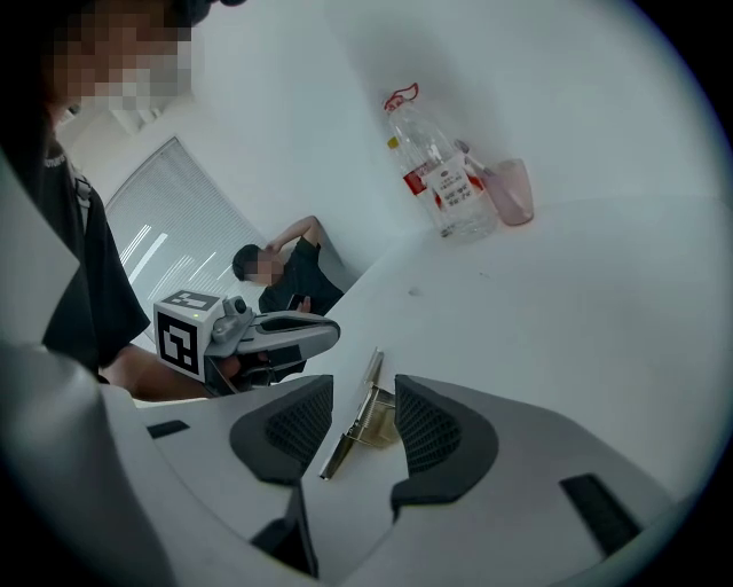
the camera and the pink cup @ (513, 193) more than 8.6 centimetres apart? Yes
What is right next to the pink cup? A clear plastic bottle
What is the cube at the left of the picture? It is a white cube with black-and-white square markers, attached to a handheld gripper.
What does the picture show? A gripper reaches toward a small metal and clear item on a white table, with bottles and a cup further back and two people at the left.
